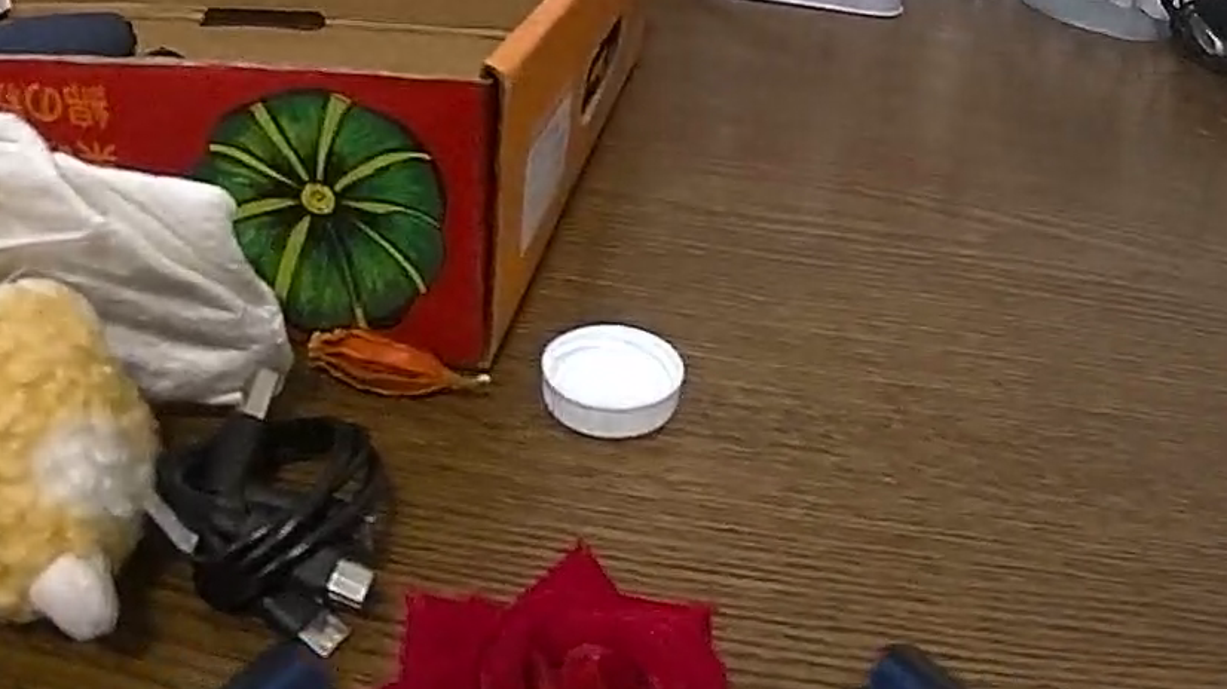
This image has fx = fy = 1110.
### gripper aperture needed for the small white puck at pixel column 612, row 383?
a: 1.2 inches
b: 5.1 inches
c: 2.4 inches
a

### Could you estimate how far the small white puck at pixel column 612, row 383 is from the camera?
a: 9.1 inches
b: 13.2 inches
a

### What distance is the box at pixel column 389, row 170 from the camera at?
a: 8.5 inches
b: 1.3 inches
c: 4.6 inches
d: 2.5 inches
a

### What is the true 3D distance from the small white puck at pixel column 612, row 383 to the box at pixel column 389, row 170?
a: 2.5 inches
b: 1.1 inches
a

